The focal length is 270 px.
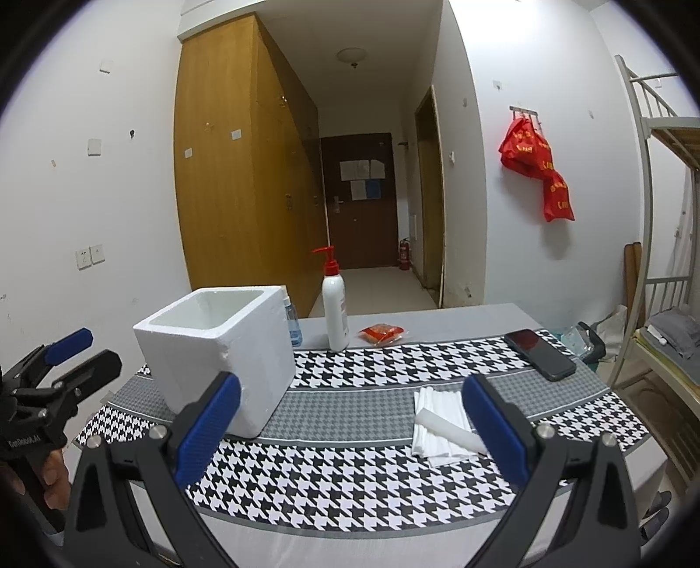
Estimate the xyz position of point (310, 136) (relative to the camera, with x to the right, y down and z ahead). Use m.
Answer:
(-0.493, -1.962, 2.825)

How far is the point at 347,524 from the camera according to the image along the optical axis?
0.194 m

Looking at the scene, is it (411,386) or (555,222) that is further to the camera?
(555,222)

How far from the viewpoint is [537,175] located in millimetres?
1078

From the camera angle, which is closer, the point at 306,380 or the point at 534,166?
the point at 306,380

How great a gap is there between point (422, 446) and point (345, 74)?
3352 mm

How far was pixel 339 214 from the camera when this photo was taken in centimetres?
386.5

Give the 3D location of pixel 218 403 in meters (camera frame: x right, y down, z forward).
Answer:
(-0.050, 0.040, 0.087)

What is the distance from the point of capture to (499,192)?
1.199 metres

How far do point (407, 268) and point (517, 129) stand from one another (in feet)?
9.485

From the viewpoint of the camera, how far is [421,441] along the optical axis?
27.9 cm

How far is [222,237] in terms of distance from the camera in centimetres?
148.7

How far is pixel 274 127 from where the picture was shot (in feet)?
5.352

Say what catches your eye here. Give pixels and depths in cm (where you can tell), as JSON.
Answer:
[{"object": "foam box", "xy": [228, 350], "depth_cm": 26.6}, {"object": "red packet", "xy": [383, 332], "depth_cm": 52.8}, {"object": "red-topped pump bottle", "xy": [335, 306], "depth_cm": 48.7}, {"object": "small blue bottle", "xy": [293, 326]}, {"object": "black phone", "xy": [538, 354], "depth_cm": 39.7}]

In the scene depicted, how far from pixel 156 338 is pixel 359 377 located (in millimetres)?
319

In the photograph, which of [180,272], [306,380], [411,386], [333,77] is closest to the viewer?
[411,386]

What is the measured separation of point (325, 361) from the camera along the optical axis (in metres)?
0.490

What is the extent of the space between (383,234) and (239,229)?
2.780 meters
